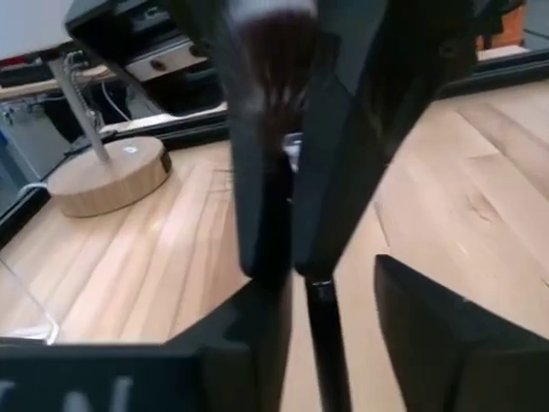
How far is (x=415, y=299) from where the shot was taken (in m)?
0.074

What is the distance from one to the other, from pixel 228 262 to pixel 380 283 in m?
0.222

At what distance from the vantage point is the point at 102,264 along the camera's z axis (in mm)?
342

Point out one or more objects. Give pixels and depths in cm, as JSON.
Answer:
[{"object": "brush", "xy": [277, 150], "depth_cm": 7.8}]

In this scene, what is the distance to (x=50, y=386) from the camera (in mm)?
37

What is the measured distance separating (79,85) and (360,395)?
1.791 m

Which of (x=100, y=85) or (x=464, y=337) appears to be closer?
(x=464, y=337)

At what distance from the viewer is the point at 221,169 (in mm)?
448

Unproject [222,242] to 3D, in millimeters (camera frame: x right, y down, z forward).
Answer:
(-45, 32, 329)

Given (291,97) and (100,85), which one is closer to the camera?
(291,97)

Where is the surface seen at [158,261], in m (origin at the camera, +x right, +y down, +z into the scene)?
(-0.099, 0.048, 0.327)

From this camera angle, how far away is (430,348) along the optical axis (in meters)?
0.068

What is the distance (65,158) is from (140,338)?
0.386 meters

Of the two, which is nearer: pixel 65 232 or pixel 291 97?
pixel 291 97

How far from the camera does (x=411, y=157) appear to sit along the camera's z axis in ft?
1.239

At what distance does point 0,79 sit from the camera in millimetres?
1774

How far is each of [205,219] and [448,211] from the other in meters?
0.222

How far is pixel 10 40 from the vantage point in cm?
33.3
